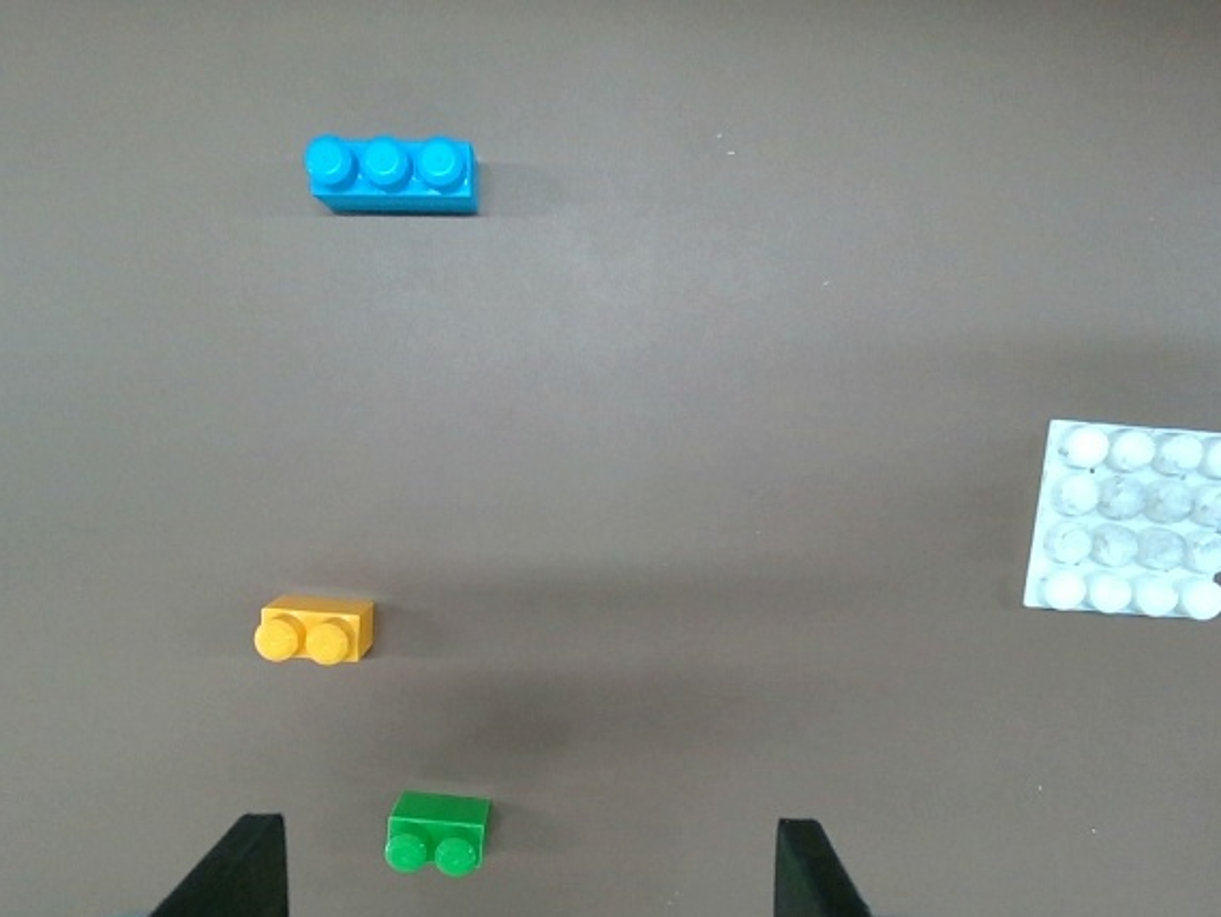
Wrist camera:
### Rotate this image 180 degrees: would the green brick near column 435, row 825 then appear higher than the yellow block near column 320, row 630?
yes

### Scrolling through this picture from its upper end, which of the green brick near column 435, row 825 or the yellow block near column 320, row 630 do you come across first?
the yellow block

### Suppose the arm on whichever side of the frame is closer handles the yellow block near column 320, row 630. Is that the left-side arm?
yes

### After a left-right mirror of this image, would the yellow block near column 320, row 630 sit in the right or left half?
right

